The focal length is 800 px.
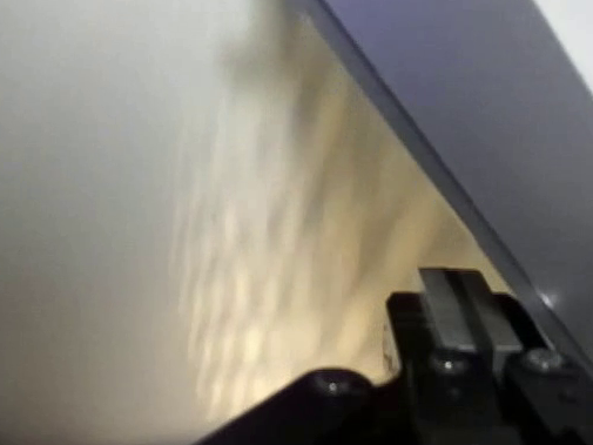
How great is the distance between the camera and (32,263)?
1.347 feet

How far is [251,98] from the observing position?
37.8cm

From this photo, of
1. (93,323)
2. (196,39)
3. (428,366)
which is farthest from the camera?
(93,323)

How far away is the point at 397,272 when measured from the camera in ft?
1.366

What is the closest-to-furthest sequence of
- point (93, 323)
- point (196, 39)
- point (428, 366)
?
point (428, 366), point (196, 39), point (93, 323)

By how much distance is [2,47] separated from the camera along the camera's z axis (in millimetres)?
367

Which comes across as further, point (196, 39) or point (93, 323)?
point (93, 323)

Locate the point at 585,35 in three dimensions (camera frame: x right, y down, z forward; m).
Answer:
(0.133, -0.086, 0.370)

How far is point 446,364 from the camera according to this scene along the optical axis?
4.88 inches

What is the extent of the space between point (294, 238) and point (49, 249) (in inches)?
4.89

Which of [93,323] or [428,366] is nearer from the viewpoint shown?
[428,366]

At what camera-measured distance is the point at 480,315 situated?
0.479ft

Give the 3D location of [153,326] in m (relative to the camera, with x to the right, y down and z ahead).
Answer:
(-0.076, 0.056, 0.426)

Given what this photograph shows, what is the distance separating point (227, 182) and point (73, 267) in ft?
0.303

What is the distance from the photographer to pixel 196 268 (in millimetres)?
413

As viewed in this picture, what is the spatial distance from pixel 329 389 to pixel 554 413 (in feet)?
0.106

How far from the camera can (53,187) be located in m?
0.394

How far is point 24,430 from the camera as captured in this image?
0.451 meters

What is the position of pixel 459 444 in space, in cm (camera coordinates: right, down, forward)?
(2.0, 2.7, 9.9)

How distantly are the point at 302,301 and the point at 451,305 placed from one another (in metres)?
0.276

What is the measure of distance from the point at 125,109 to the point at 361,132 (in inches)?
4.43

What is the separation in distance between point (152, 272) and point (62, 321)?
56 millimetres

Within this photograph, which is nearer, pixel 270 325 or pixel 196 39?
pixel 196 39
